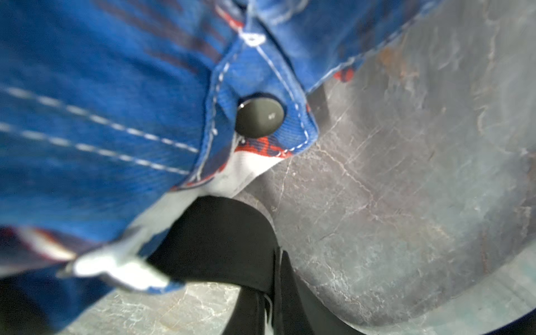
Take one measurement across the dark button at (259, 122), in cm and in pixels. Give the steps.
Actual size ≈ 1.5 cm
Edge pixels: (259, 138), (260, 96)
Apparent size = sqrt((260 - 259)^2 + (138 - 96)^2) = 42 px
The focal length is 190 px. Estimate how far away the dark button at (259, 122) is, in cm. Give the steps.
Distance = focal length * actual size / apparent size = 190 * 1.5 / 42 = 6.8 cm
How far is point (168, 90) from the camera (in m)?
0.047
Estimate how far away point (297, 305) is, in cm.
6.2
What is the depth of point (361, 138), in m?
0.091
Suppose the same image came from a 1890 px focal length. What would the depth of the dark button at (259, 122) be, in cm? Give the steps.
Distance = focal length * actual size / apparent size = 1890 * 1.5 / 42 = 67.5 cm
